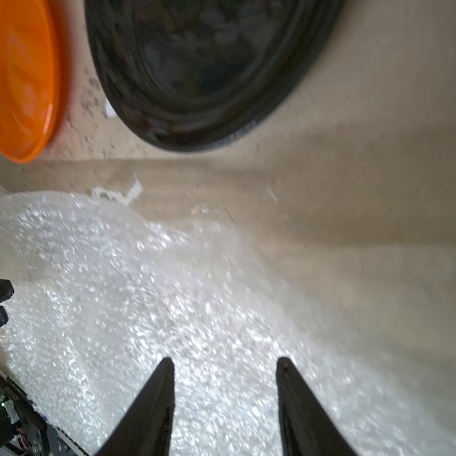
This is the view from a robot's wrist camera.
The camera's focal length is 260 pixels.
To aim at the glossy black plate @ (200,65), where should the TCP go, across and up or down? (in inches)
left by 0.5 inches and up by 3.9 inches
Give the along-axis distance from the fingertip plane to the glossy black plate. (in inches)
3.6 inches
